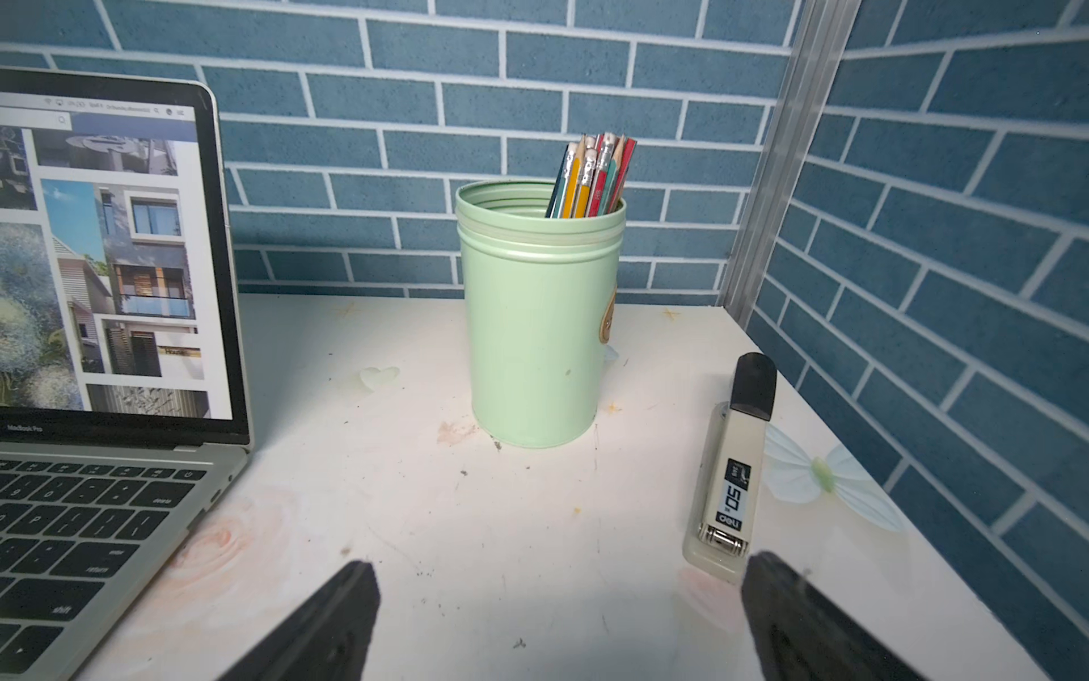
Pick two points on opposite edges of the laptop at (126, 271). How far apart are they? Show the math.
True span ~ 26.3 cm
Edge pixels: (126, 78), (126, 608)
Apparent span = 608 - 78 = 530 px
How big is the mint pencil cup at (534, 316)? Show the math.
True span ~ 19.0 cm
Edge pixels: (528, 447), (542, 181)
Apparent span = sqrt((542 - 528)**2 + (447 - 181)**2) = 266 px
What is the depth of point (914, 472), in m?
0.303
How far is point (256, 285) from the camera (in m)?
0.473
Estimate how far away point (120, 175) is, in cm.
22.5
